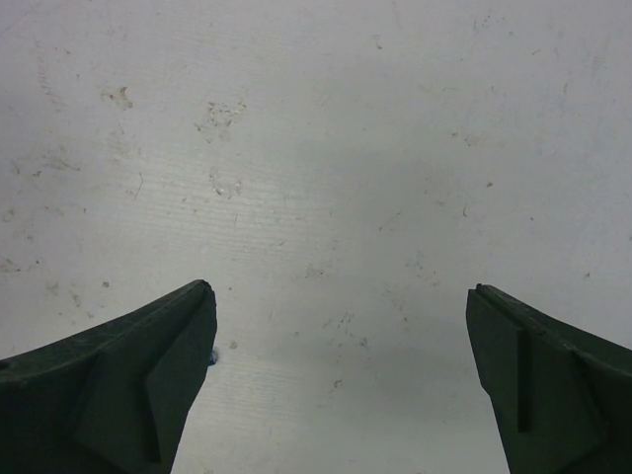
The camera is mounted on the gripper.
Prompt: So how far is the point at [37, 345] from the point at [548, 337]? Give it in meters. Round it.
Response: 0.31

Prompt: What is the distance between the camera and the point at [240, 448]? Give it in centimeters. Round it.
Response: 30

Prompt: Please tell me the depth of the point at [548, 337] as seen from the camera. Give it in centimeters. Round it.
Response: 9

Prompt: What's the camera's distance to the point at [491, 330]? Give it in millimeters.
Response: 124

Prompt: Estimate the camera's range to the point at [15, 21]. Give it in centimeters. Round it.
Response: 30

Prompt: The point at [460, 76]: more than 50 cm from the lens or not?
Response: Nope

